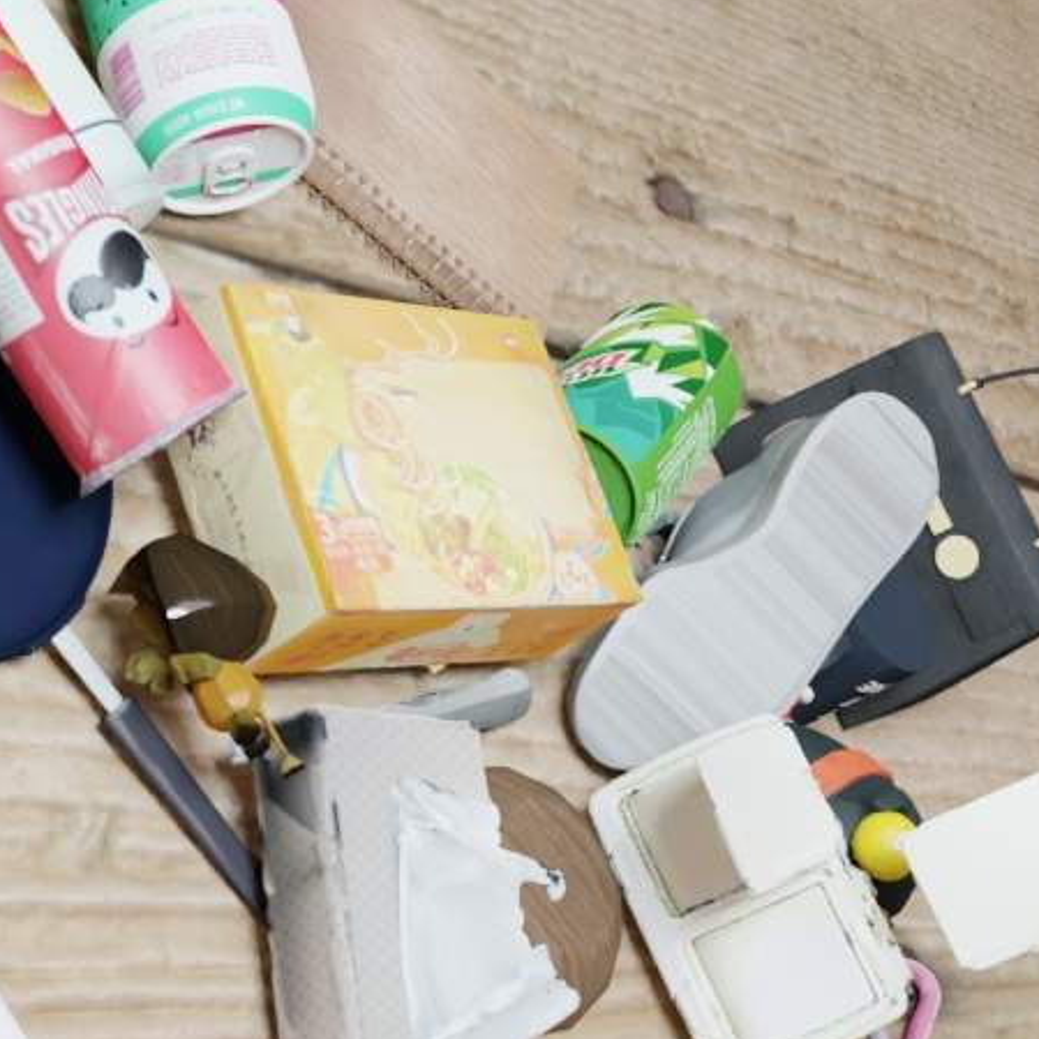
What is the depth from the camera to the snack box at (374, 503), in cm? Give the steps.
Opposite edges: (172, 476), (596, 476)
Real span across the line of sight ≈ 17.9 cm
Span in pixels = 596 - 172 = 424 px
Focal length ≈ 2120 px
Depth = focal length * real span / span in pixels = 2120 * 17.9 / 424 = 89.5 cm
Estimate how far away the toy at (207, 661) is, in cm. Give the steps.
Opposite edges: (141, 548), (300, 770)
Real span across the line of sight ≈ 10.0 cm
Span in pixels = sqrt((300 - 141)^2 + (770 - 548)^2) = 273 px
Depth = focal length * real span / span in pixels = 2120 * 10.0 / 273 = 77.7 cm
